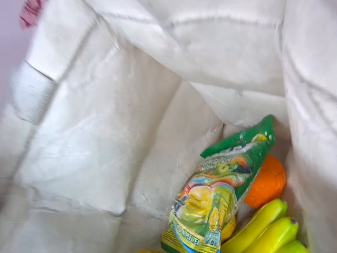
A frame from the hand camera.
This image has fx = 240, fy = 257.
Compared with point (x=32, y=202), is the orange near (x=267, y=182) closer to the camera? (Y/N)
N
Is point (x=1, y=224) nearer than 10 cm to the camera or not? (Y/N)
N
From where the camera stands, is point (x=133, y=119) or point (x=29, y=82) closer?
point (x=29, y=82)
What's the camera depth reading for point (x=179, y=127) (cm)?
31.9
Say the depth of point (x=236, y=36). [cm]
12.4
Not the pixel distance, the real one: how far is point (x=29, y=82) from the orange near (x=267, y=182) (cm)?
25.1
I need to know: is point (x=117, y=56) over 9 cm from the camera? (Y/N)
Y
